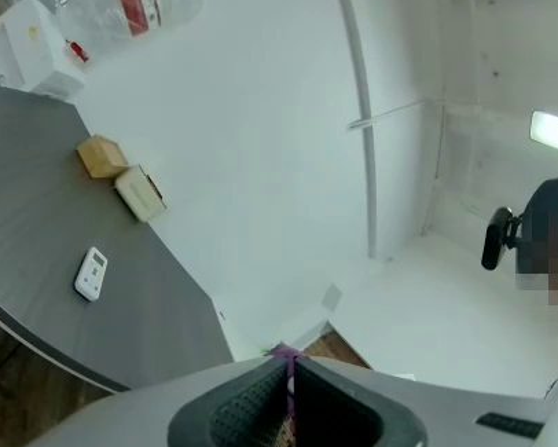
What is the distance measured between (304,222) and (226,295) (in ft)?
2.25

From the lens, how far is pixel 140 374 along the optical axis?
28.7 centimetres

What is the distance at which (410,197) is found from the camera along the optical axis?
1764 mm

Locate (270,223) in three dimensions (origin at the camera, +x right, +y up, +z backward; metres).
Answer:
(-0.052, 0.001, -1.209)

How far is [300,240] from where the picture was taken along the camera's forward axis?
1.37 metres

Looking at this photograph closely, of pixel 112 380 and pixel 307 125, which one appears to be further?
pixel 307 125

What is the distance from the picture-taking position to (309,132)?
110.9 centimetres

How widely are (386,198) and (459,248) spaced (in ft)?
4.08

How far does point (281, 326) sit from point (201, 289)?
0.86m

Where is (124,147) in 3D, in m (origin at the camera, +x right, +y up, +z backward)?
(-0.621, 0.324, -0.732)

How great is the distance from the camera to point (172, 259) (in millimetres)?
940

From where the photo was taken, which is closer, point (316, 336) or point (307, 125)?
point (307, 125)

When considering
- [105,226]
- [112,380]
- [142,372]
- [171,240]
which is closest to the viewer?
[112,380]

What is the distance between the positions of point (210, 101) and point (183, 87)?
0.13 m

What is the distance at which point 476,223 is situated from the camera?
1.66 m

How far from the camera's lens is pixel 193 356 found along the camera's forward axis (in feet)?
1.71

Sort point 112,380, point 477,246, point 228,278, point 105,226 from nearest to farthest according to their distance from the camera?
point 112,380, point 105,226, point 228,278, point 477,246

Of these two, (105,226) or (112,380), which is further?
(105,226)

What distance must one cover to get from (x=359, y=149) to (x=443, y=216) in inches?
59.83

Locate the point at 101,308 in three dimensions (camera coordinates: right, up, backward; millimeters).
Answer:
(-342, -149, -306)

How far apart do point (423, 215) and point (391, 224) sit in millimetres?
644

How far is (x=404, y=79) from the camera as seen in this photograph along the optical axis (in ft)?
3.97

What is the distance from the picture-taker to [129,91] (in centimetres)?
66.4
